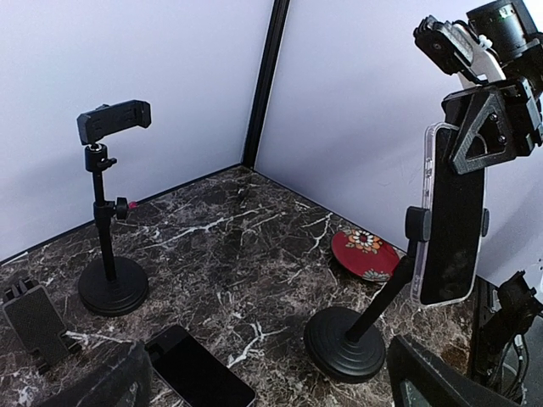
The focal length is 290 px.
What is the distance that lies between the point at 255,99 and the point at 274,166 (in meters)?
0.206

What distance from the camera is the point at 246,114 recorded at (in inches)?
31.55

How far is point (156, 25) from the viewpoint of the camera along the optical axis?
0.447 m

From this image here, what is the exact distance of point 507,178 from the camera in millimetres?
483

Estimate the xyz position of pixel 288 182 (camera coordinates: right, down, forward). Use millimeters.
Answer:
(69, -64, 852)

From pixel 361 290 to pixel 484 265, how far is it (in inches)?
14.94

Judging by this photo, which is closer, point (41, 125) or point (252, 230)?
point (41, 125)

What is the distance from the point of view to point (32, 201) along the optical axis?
39.8 cm

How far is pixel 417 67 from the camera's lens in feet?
1.738

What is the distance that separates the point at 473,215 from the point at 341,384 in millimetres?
277

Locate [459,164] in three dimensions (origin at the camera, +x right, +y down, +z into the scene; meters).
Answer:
(0.153, -0.032, 0.191)

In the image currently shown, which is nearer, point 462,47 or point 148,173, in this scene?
point 462,47

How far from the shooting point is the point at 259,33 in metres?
0.673

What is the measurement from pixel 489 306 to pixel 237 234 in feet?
1.953

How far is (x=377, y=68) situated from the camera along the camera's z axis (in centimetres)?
58.7

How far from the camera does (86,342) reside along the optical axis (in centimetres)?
30.6

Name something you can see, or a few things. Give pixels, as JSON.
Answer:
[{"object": "clear plastic case", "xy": [450, 229]}]
